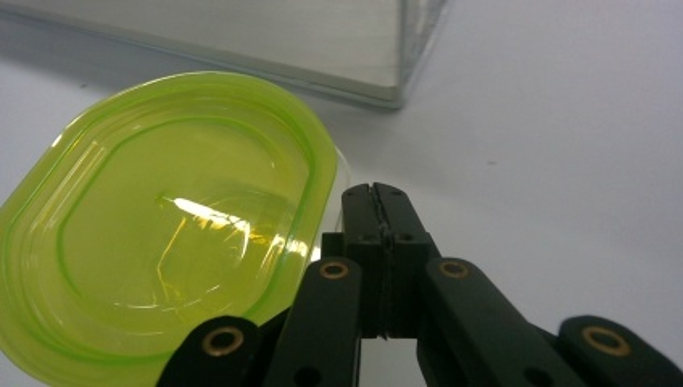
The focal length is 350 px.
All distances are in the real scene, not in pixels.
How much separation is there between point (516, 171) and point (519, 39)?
0.308ft

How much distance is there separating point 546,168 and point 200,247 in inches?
6.55

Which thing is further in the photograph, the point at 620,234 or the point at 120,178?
the point at 120,178

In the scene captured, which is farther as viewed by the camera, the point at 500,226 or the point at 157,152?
the point at 157,152

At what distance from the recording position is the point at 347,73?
0.612 feet

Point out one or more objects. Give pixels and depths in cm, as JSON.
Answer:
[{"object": "translucent green container", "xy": [160, 242], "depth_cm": 16.6}]

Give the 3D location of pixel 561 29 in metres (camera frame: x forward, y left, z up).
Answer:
(0.206, -0.131, 0.097)

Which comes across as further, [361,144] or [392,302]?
[361,144]

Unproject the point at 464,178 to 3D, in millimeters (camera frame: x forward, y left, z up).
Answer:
(167, -59, 7)

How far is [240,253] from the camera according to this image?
0.158 meters

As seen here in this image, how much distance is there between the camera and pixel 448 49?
0.686ft

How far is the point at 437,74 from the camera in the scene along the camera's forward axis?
20.0cm

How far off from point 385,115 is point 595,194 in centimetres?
10.5

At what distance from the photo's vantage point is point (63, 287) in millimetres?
150

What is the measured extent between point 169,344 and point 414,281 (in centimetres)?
9.9

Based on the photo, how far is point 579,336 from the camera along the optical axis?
55 millimetres

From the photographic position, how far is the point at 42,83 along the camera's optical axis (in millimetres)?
241

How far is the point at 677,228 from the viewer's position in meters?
0.144
